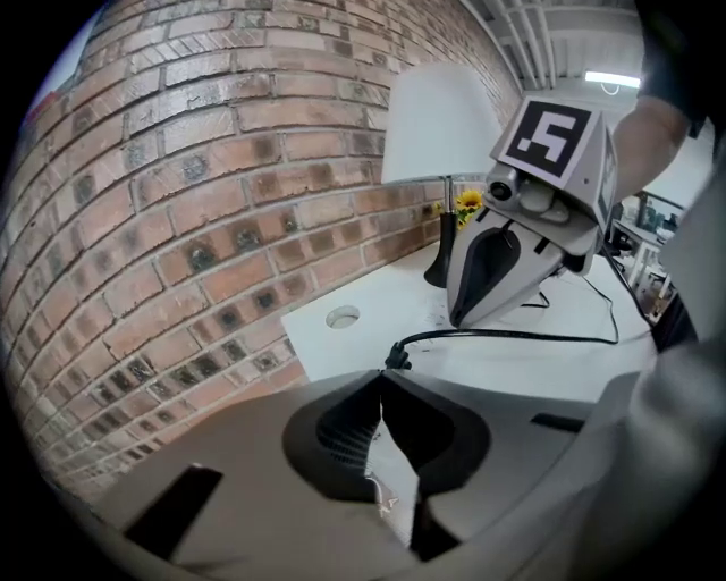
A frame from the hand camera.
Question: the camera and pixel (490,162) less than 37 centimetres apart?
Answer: yes

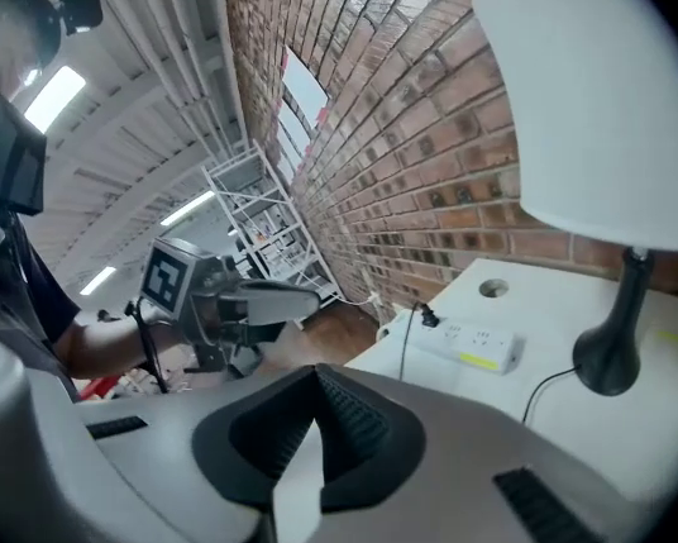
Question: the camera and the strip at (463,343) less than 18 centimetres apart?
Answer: no

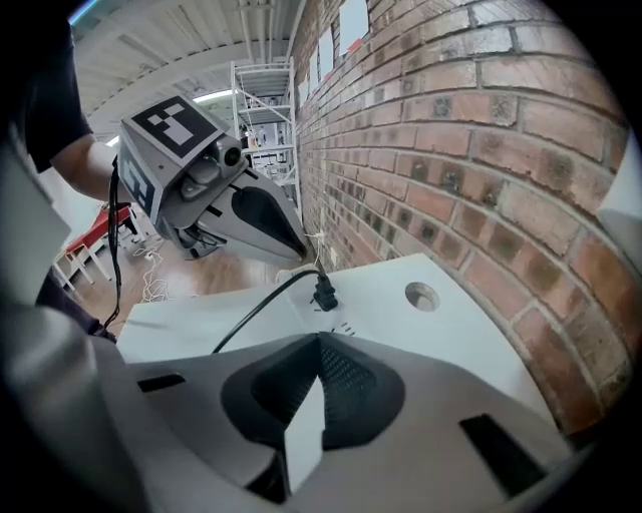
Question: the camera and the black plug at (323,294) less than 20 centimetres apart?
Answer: yes

